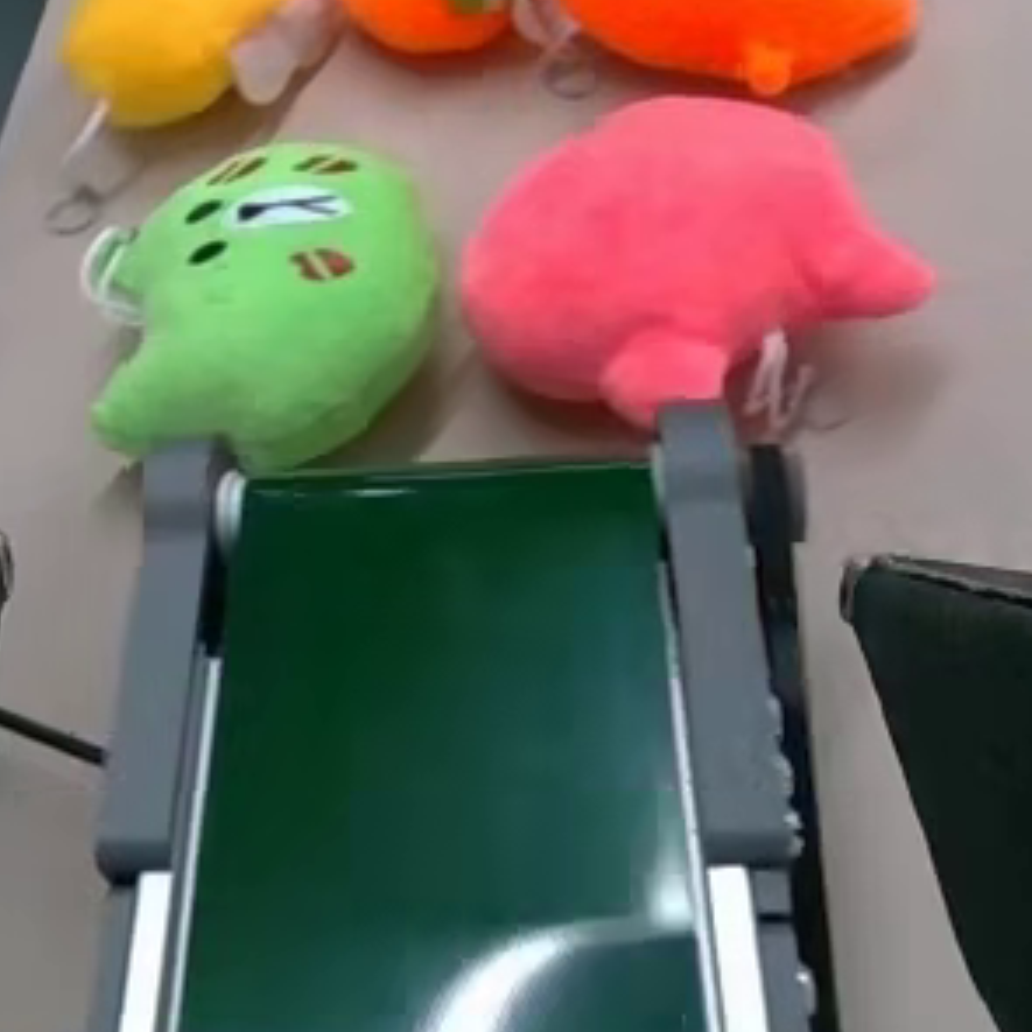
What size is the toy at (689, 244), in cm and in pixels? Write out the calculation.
Physical size: about 9.5 cm
Edges: (477, 342), (846, 172)
Size in pixels = sqrt((846 - 477)^2 + (342 - 172)^2) = 406 px
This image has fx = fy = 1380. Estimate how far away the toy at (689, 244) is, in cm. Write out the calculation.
Distance = focal length * physical size / size in pixels = 1380 * 9.5 / 406 = 32.3 cm
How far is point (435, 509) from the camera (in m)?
0.265
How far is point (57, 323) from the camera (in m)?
0.408
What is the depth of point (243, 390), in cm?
32.8
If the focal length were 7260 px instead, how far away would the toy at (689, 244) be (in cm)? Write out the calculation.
Distance = focal length * physical size / size in pixels = 7260 * 9.5 / 406 = 169.9 cm
